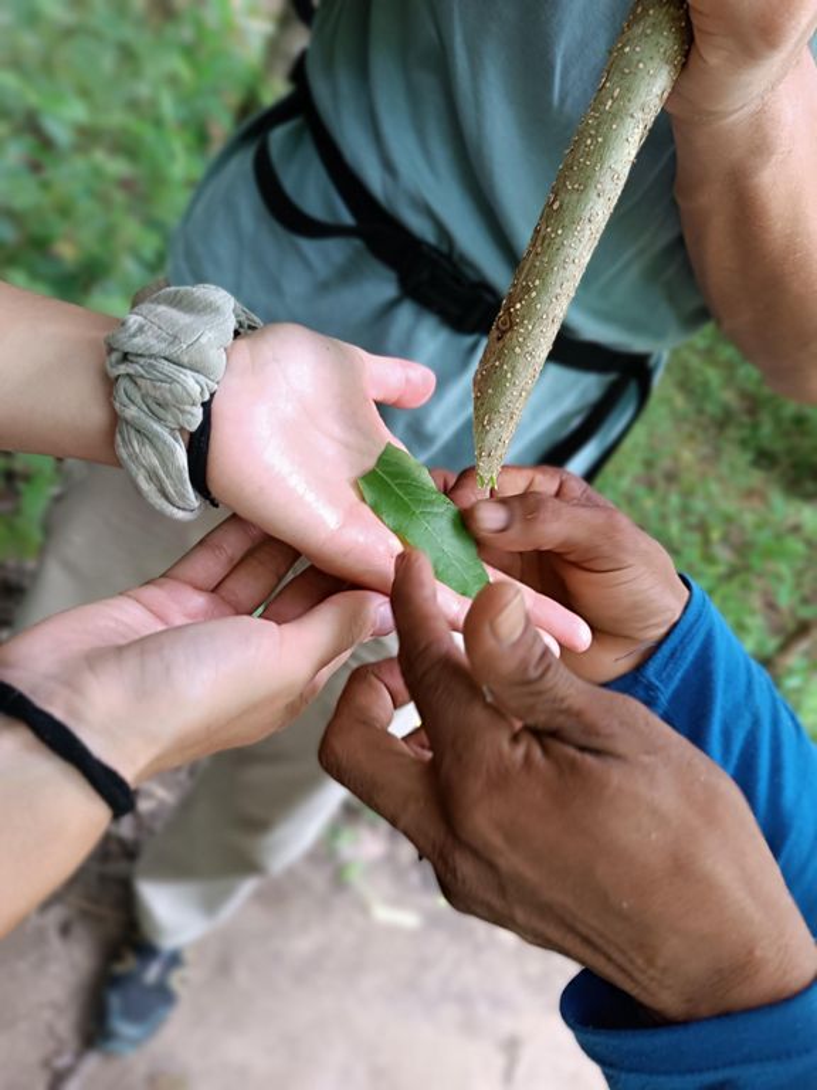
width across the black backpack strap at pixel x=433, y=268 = 1.4 inches
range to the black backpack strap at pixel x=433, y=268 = 37.4 inches
